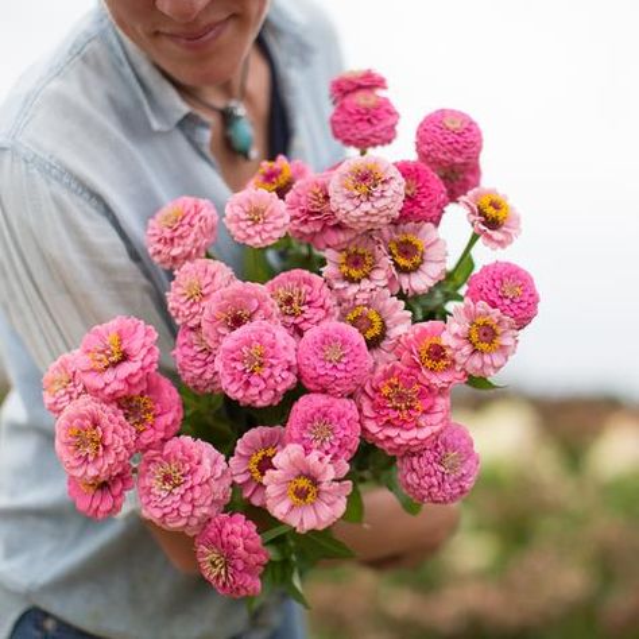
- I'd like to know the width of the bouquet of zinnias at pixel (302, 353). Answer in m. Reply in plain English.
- 0.38 m, roughly.
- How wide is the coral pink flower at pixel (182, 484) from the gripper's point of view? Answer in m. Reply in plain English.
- I'd estimate 0.07 m.
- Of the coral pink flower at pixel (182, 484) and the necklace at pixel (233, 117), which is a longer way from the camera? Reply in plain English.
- The necklace sits farther back.
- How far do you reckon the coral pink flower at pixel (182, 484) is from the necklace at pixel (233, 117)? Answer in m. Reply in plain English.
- Somewhere around 0.47 m.
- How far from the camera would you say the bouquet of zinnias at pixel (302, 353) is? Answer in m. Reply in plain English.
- Looks like 1.36 m.
